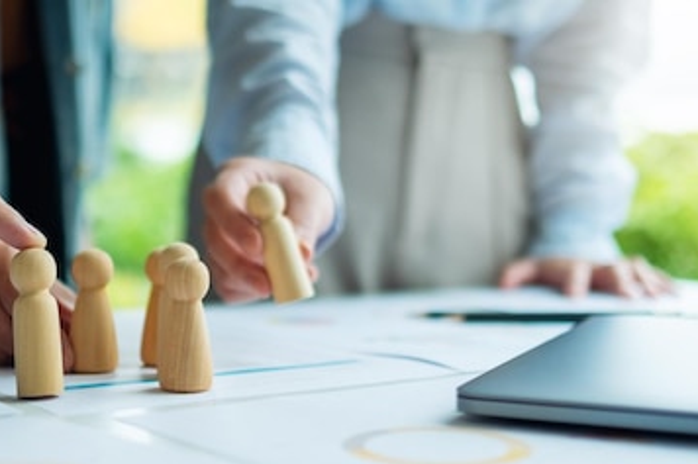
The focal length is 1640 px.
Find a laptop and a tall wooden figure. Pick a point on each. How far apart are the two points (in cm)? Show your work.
Laptop: pixel (661, 378), depth ≈ 72.1 cm
Tall wooden figure: pixel (36, 325), depth ≈ 77.4 cm
Difference in the image plane ≈ 28.1 cm
Depth difference = 77.4 - 72.1 = 5.3 cm
Distance = √(difference in the image plane² + depth difference²) = √(28.1² + 5.3²) = 28.6 cm
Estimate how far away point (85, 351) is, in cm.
84.1
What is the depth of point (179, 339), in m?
0.789
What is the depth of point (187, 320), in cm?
79.4
